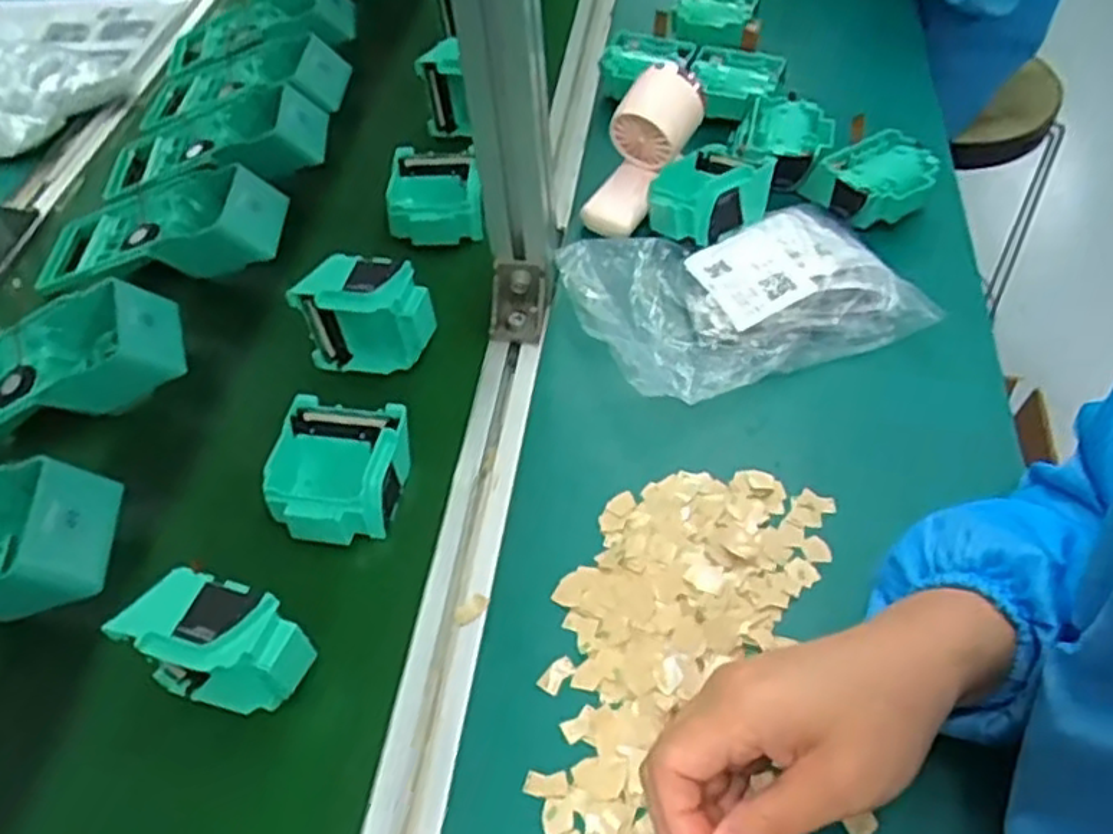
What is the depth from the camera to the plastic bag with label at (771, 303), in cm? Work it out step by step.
Opposite edges: (586, 334), (912, 283)
Real size across the line of sight ≈ 22.3 cm
Size in the image = √((912 - 586)² + (334 - 283)²) = 330 px
Focal length ≈ 860 px
Depth = focal length × real size / size in the image = 860 × 22.3 / 330 = 58.1 cm
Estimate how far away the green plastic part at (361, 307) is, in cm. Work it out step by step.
Opposite edges: (286, 300), (432, 300)
Real size across the line of sight ≈ 9.7 cm
Size in the image = 432 - 286 = 146 px
Depth = focal length × real size / size in the image = 860 × 9.7 / 146 = 57.1 cm
